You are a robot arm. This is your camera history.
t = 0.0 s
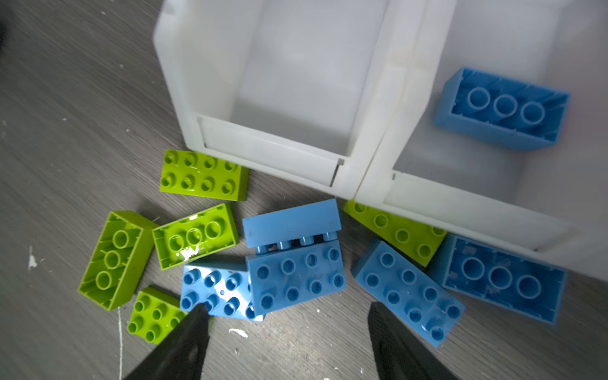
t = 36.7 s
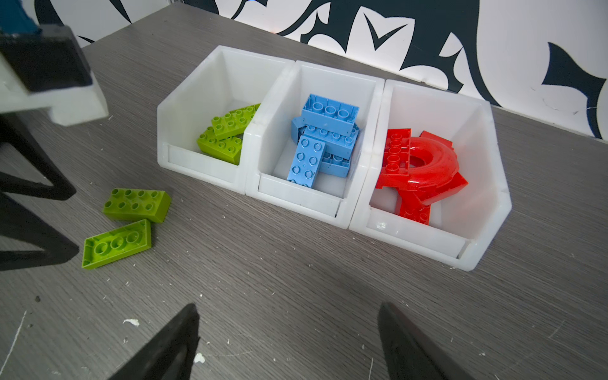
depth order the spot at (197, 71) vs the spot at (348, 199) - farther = spot at (197, 71)
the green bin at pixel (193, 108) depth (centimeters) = 28.7
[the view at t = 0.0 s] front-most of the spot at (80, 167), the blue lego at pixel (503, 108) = blue lego at pixel (503, 108)
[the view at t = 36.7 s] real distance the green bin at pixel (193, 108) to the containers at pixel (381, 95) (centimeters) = 24.1
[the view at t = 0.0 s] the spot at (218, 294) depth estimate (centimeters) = 15.3
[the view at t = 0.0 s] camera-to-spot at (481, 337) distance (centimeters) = 14.8
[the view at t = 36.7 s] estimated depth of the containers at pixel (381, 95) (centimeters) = 25.4
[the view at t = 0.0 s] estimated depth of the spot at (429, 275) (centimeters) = 14.6
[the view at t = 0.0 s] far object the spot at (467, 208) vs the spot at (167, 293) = spot at (167, 293)
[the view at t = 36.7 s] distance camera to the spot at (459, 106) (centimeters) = 25.3
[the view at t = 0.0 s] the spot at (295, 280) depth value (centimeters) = 13.6
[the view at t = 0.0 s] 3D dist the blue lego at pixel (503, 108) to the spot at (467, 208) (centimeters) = 7.5
